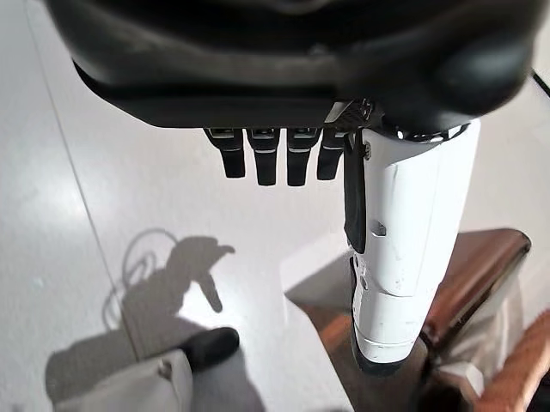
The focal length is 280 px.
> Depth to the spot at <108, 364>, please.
Roughly 49.5 cm.
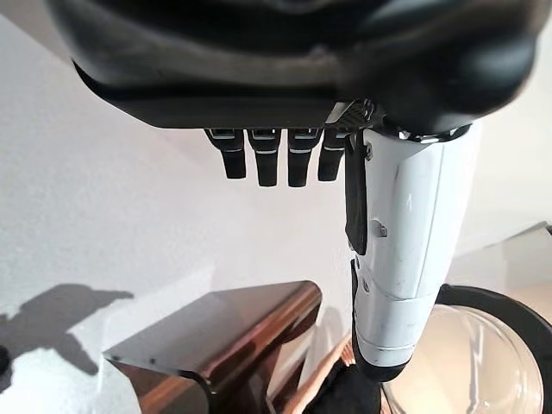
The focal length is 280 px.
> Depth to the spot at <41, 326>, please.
Roughly 48.4 cm.
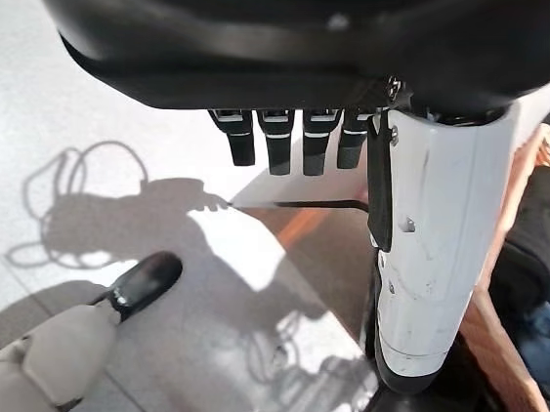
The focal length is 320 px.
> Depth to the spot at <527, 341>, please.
Roughly 31.8 cm.
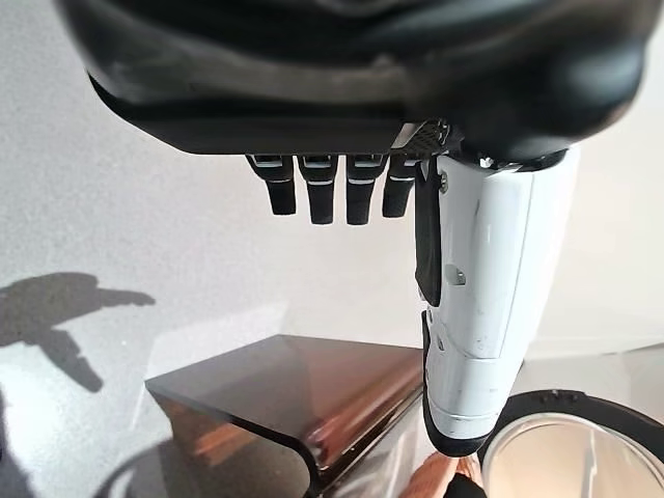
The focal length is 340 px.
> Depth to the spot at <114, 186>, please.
Roughly 52.1 cm.
